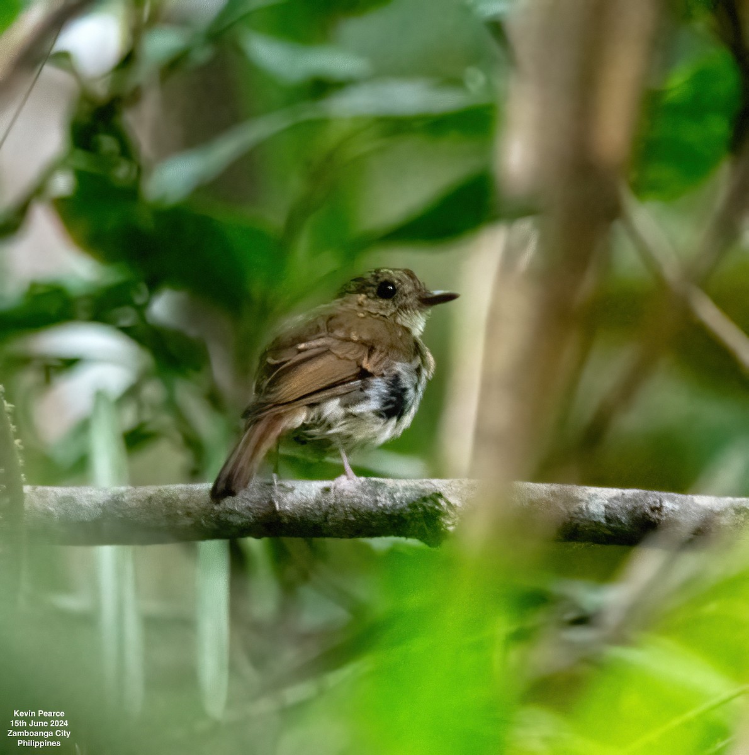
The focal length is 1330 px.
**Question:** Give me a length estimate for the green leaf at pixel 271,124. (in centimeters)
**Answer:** ~13 centimeters

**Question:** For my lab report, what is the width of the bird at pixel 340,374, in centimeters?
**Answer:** ~6 centimeters

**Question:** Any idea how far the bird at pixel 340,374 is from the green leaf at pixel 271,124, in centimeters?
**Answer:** ~11 centimeters

